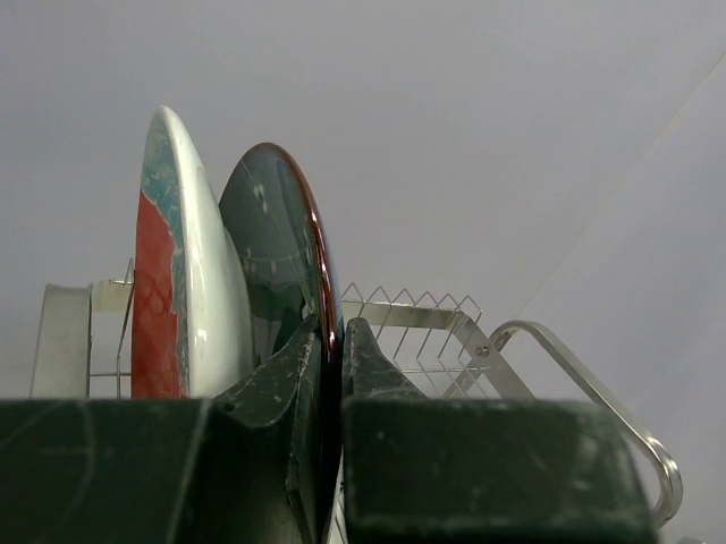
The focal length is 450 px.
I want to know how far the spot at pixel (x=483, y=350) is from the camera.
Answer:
~45.8 centimeters.
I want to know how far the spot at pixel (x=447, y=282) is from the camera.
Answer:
~67.9 centimeters.
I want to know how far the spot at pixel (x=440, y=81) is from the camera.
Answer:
~46.1 centimeters.
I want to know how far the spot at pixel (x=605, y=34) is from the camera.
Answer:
~52.6 centimeters.
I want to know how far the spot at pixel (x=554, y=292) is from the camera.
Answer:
~82.2 centimeters.
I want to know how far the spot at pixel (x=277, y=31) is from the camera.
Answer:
~35.8 centimeters.
